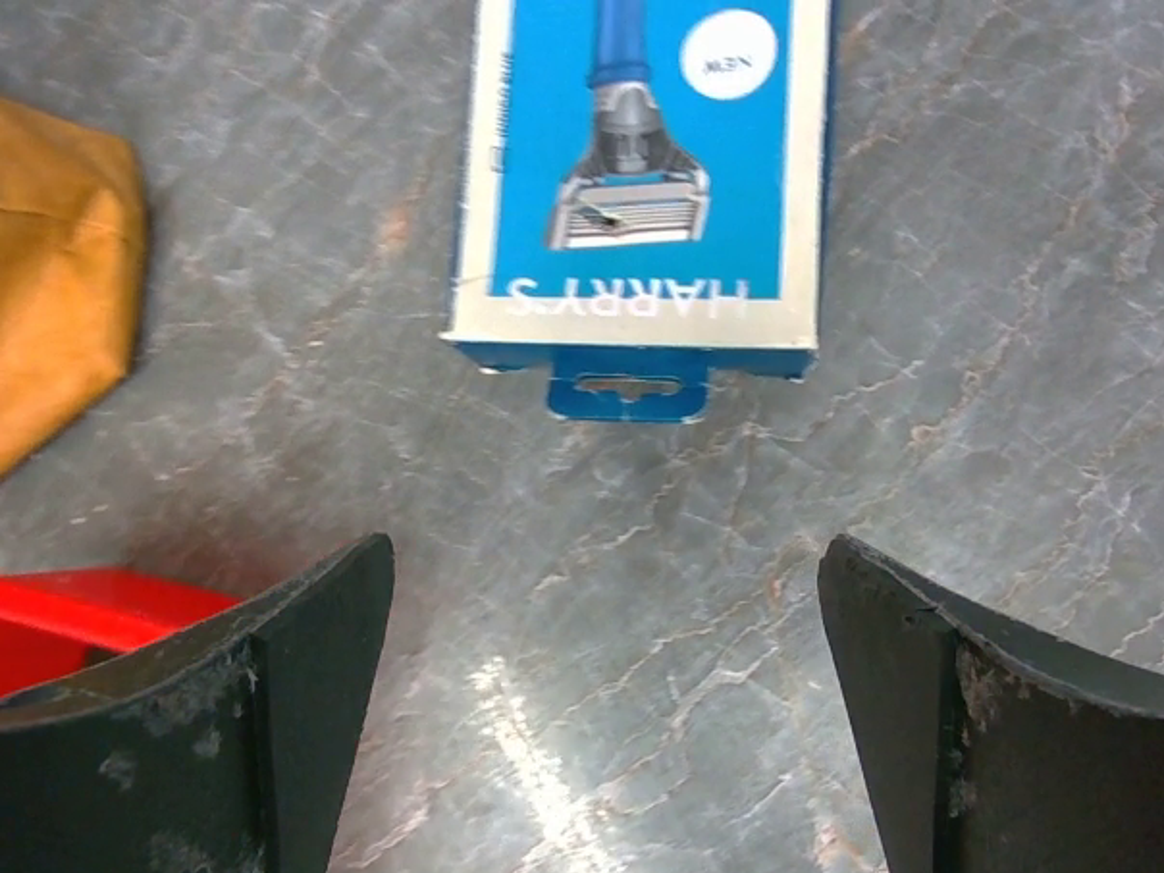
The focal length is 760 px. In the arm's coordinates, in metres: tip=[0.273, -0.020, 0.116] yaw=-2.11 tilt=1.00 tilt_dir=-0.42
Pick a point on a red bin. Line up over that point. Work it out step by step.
Red bin: pixel (97, 598)
Where the gripper would land: (664, 549)
Offset right in the image: about -0.161 m
Offset up in the image: about -0.013 m
Image right, in the arm's axes = (cos(yaw), sin(yaw)) = (cos(-2.11), sin(-2.11)) = (-0.513, -0.858)
Image up, in the arm's axes = (-sin(yaw), cos(yaw)) = (0.858, -0.513)
Move = offset right * image right + offset up * image up = -0.161 * (-0.513, -0.858) + (-0.013) * (0.858, -0.513) = (0.071, 0.145) m
Goal = tip + move = (0.273, -0.020) + (0.071, 0.145) = (0.344, 0.125) m
Distance to move = sqrt(0.071^2 + 0.145^2) = 0.161 m
Lined up before moving (within 0.02 m)? 0.161 >= 0.02, so no
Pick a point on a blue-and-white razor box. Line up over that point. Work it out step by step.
Blue-and-white razor box: pixel (646, 174)
Where the gripper would land: (664, 549)
Offset right in the image: about 0.001 m
Offset up in the image: about 0.116 m
Image right, in the arm's axes = (cos(yaw), sin(yaw)) = (cos(-2.11), sin(-2.11)) = (-0.513, -0.858)
Image up, in the arm's axes = (-sin(yaw), cos(yaw)) = (0.858, -0.513)
Move = offset right * image right + offset up * image up = 0.001 * (-0.513, -0.858) + 0.116 * (0.858, -0.513) = (0.099, -0.060) m
Goal = tip + move = (0.273, -0.020) + (0.099, -0.060) = (0.372, -0.080) m
Distance to move = sqrt(0.099^2 + (-0.060)^2) = 0.116 m
Lined up before moving (within 0.02 m)? 0.116 >= 0.02, so no
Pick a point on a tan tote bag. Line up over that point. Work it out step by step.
Tan tote bag: pixel (58, 270)
Where the gripper would land: (664, 549)
Offset right in the image: about -0.214 m
Offset up in the image: about 0.101 m
Image right, in the arm's axes = (cos(yaw), sin(yaw)) = (cos(-2.11), sin(-2.11)) = (-0.513, -0.858)
Image up, in the arm's axes = (-sin(yaw), cos(yaw)) = (0.858, -0.513)
Move = offset right * image right + offset up * image up = -0.214 * (-0.513, -0.858) + 0.101 * (0.858, -0.513) = (0.196, 0.132) m
Goal = tip + move = (0.273, -0.020) + (0.196, 0.132) = (0.469, 0.112) m
Distance to move = sqrt(0.196^2 + 0.132^2) = 0.236 m
Lined up before moving (within 0.02 m)? 0.236 >= 0.02, so no
